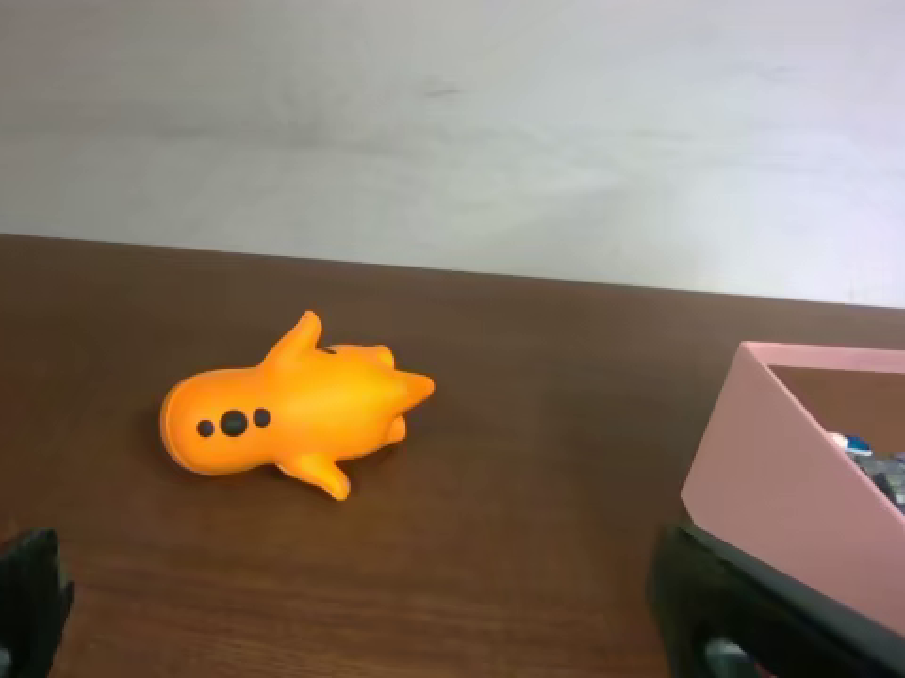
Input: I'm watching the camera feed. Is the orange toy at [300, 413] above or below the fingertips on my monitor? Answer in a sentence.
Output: In the image, the orange toy at [300, 413] is above the fingertips.
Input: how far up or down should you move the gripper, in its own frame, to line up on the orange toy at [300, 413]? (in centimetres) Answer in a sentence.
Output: The TCP, moving up or down in the end effector's frame to center on the orange toy at [300, 413], needs to go 10.7 cm down.
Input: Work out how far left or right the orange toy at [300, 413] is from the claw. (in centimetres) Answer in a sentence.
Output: For the fingers to line up with the orange toy at [300, 413], the hand should shift 3.4 cm to the left.
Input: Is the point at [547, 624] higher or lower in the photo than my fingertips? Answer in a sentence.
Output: In the photo, the point at [547, 624] appears lower than the fingertips.
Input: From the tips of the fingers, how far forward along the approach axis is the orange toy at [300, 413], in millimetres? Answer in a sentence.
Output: Along the tool axis, the orange toy at [300, 413] sits beyond the tool tip by 207 mm.
